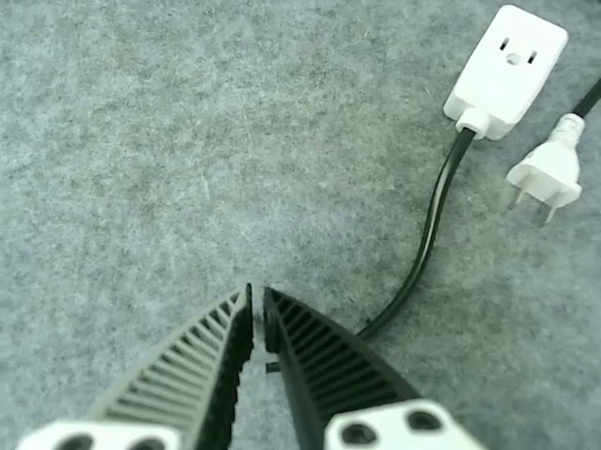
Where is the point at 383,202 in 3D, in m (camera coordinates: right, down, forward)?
(0.034, -0.009, 0.172)

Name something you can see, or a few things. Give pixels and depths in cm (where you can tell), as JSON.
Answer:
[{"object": "black cord", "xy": [427, 235]}, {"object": "loose two-prong plug", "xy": [549, 172], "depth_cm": 15.9}, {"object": "white outlet socket", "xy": [507, 70], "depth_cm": 16.6}]

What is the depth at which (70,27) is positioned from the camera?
20.0 centimetres

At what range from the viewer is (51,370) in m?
0.157

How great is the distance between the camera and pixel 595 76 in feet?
0.613

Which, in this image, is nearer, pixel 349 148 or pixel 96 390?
pixel 96 390

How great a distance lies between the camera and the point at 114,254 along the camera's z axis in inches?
6.61

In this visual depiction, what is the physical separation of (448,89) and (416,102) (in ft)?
0.051

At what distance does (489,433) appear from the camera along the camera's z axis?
5.82 inches

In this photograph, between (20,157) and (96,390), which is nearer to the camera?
(96,390)

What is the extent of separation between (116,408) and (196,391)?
1.4cm

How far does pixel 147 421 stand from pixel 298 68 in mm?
158

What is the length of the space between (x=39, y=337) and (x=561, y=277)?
19.9cm

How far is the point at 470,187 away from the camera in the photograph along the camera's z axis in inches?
6.80

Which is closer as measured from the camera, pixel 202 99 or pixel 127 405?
pixel 127 405

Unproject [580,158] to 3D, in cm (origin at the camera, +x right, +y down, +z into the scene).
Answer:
(11.6, -2.7, 17.6)

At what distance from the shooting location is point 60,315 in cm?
16.2

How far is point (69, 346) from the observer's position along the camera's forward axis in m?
0.159
